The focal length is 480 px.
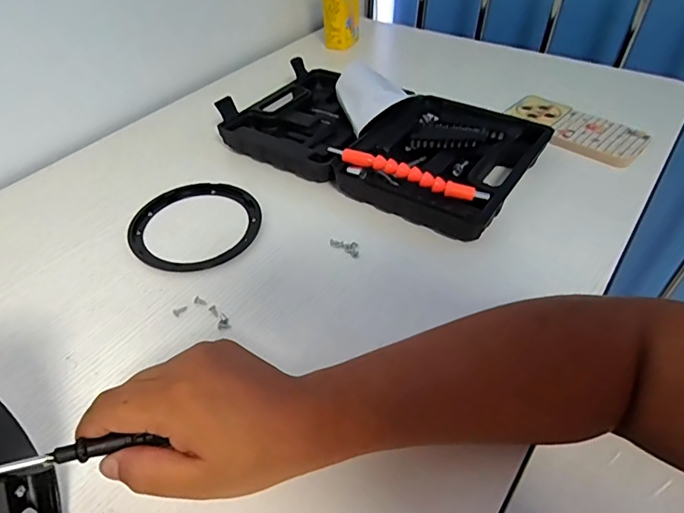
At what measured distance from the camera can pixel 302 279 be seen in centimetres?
42.8

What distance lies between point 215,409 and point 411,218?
321mm

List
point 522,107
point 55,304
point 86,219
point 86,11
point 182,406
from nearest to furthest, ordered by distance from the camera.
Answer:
1. point 182,406
2. point 55,304
3. point 86,219
4. point 522,107
5. point 86,11

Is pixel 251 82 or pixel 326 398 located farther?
pixel 251 82

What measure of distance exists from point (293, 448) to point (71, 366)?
23.3cm

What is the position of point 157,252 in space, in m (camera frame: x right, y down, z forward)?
(-0.182, -0.004, 0.458)

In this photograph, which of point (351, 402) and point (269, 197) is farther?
point (269, 197)

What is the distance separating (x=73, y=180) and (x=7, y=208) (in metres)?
0.081

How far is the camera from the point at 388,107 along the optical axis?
0.569 metres

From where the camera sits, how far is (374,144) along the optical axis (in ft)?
1.817

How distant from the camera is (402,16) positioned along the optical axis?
1073mm

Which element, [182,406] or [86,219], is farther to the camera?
[86,219]

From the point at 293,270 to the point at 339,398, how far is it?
0.205m

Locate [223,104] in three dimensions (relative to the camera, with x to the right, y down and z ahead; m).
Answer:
(-0.150, -0.191, 0.591)

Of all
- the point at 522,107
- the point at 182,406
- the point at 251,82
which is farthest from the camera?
the point at 251,82

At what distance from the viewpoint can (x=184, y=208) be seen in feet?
1.657

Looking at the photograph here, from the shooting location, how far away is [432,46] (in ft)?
3.116

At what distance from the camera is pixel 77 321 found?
39.1cm

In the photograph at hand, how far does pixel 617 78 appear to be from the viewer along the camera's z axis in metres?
0.777

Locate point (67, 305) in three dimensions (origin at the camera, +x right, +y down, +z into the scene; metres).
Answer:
(-0.243, 0.044, 0.404)

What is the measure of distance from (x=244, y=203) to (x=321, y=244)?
0.105 m

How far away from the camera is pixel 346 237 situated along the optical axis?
1.539ft

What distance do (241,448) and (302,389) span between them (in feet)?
0.151
